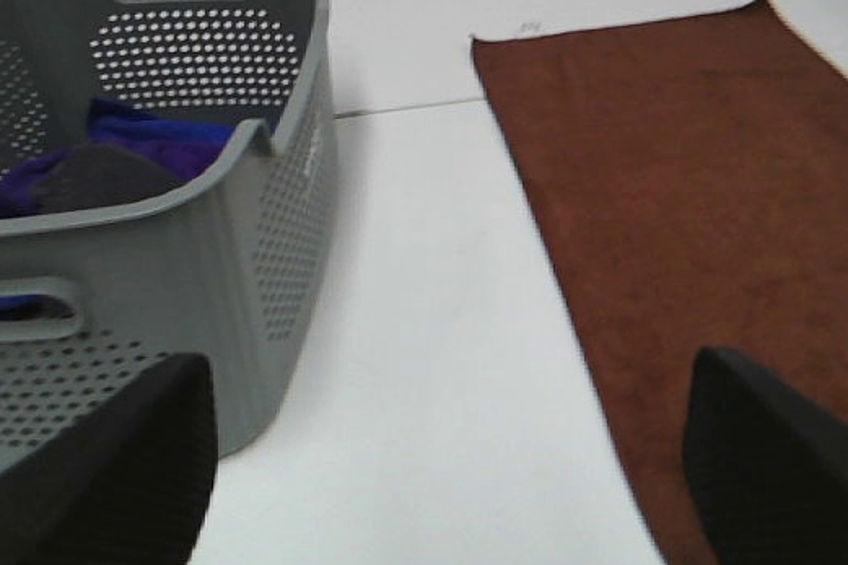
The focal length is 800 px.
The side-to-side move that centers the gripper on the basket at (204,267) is 11.0 centimeters left.
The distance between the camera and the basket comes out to 37.4 centimeters.
